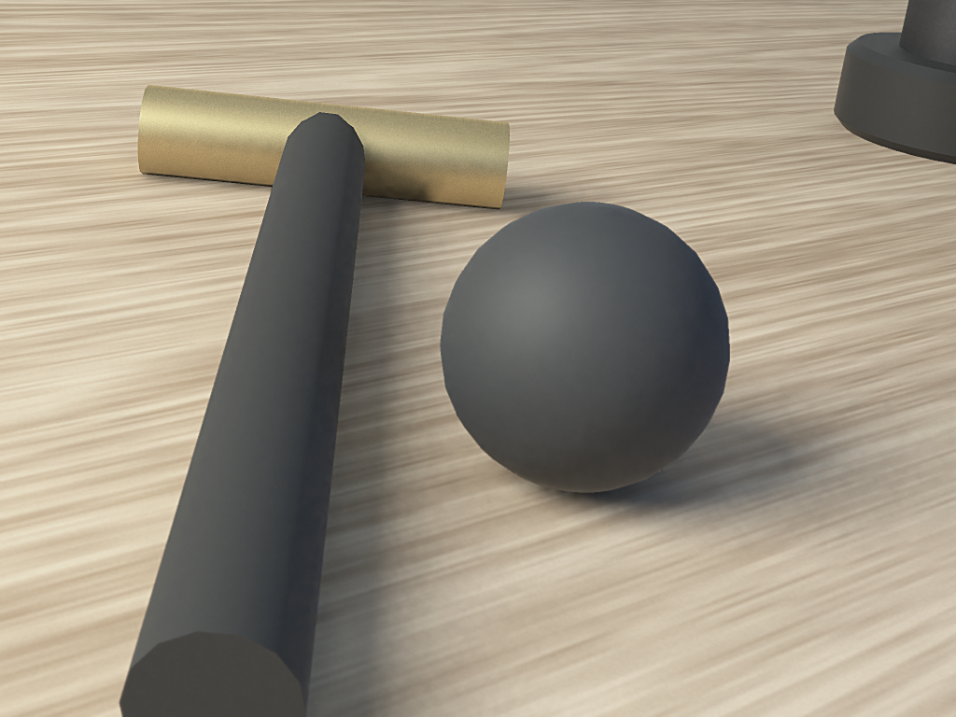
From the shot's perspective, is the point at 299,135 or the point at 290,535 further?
the point at 299,135

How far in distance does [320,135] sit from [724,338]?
0.601ft

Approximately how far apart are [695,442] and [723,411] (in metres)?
0.021

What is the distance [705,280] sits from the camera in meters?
0.291

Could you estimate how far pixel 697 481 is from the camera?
31.9 centimetres

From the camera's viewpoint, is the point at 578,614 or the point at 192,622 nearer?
the point at 192,622

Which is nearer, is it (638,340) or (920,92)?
(638,340)

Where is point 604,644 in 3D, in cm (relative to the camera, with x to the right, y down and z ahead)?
(2.1, 4.8, 25.8)

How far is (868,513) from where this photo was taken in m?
0.315

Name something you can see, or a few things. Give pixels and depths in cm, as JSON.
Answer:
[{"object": "ball", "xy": [584, 346], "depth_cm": 27.5}]

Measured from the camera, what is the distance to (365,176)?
1.523 feet

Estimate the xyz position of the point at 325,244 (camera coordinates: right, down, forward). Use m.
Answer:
(-0.035, -0.026, 0.356)

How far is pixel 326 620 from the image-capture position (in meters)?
0.255

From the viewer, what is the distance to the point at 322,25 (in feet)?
2.355

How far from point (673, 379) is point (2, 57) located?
39.5 cm

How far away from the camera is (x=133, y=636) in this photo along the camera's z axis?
0.244 metres

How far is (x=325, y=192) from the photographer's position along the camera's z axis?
39.0cm
